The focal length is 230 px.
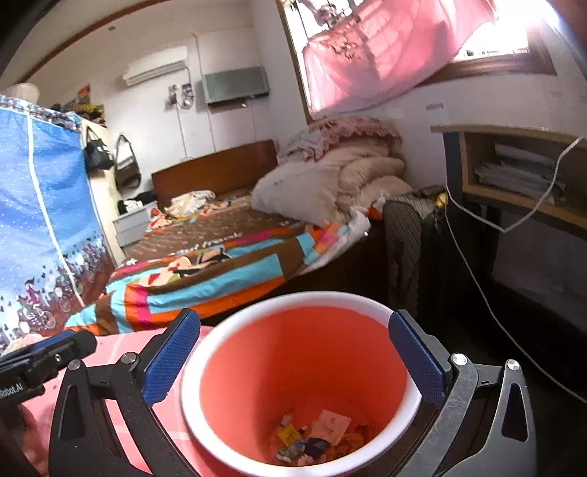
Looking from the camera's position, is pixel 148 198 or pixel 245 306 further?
pixel 148 198

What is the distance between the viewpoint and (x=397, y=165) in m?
0.87

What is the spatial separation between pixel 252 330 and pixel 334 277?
381 millimetres

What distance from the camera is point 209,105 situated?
205.2 cm

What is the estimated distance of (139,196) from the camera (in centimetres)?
194.0

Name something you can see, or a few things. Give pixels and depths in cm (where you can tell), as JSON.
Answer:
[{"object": "bin", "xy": [294, 352], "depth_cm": 35.0}, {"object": "white cable", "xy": [504, 230]}, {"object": "desk shelf", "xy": [514, 173]}, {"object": "blue fabric wardrobe", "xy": [37, 220]}]

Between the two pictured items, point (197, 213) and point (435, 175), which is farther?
point (197, 213)

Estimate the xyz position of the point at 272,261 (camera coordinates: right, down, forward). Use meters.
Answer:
(-0.051, 0.043, 0.607)

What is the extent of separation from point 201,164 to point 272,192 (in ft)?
4.96

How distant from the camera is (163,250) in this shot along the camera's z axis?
1.04 meters

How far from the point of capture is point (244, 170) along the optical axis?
2340mm

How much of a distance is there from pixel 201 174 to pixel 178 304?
6.524 ft

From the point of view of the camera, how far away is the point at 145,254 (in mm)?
1010

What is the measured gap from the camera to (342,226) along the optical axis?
69.0cm

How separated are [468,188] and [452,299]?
332 mm

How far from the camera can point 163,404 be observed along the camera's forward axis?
0.17 meters

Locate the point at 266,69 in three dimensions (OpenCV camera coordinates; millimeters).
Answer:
(-285, -1983, 1979)

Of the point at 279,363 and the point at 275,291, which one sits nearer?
the point at 279,363
